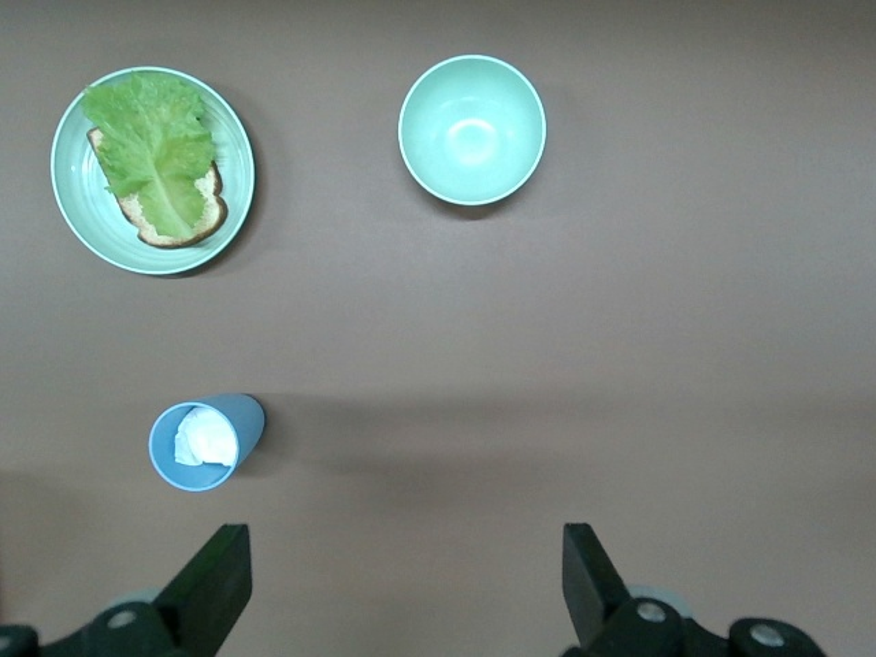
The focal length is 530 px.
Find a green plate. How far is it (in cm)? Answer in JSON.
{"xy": [89, 208], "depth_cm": 53.3}
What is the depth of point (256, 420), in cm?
53.2
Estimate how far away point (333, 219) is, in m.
0.55
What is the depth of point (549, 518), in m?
0.57
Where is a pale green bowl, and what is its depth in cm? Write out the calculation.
Location: (472, 126)
Endpoints: (472, 55), (472, 204)
Span in the image = 204 - 55 = 149 px
Physical span ≈ 13.6 cm
Depth = focal length × physical span / span in the image = 530 × 13.6 / 149 = 48.4 cm
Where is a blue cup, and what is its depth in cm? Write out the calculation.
Location: (244, 414)
Endpoints: (163, 478), (245, 395)
Span in the image = √((245 - 163)² + (478 - 395)²) = 117 px
Physical span ≈ 10.4 cm
Depth = focal length × physical span / span in the image = 530 × 10.4 / 117 = 47.1 cm
